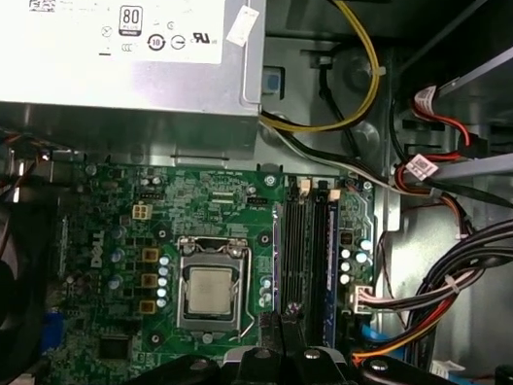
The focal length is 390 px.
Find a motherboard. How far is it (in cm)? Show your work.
Position in the image: (174, 255)
Edges: (60, 282), (347, 295)
Size in pixels = sqrt((347 - 60)^2 + (295 - 282)^2) = 287 px
Actual size: about 20.7 cm
Depth = focal length * actual size / size in pixels = 390 * 20.7 / 287 = 28.1 cm
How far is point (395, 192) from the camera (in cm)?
29.4
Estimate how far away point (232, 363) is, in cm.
10.8
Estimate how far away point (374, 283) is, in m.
0.292
